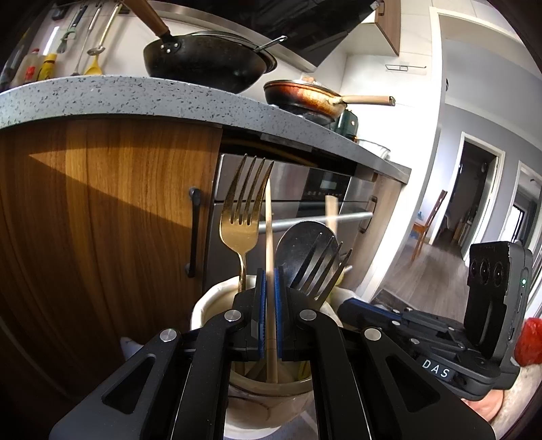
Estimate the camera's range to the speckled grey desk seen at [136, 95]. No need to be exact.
In camera coordinates, the speckled grey desk seen at [136, 95] has a depth of 15 cm.
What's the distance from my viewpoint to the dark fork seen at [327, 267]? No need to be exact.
Looking through the camera, the dark fork seen at [327, 267] is about 11 cm away.
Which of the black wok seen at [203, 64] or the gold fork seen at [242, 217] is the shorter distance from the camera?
The black wok seen at [203, 64] and the gold fork seen at [242, 217] differ in depth, and the closer of them is the gold fork.
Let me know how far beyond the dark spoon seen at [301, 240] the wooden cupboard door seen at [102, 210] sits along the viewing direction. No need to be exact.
The camera's distance to the wooden cupboard door seen at [102, 210] is greater than its distance to the dark spoon seen at [301, 240] by 8 cm.
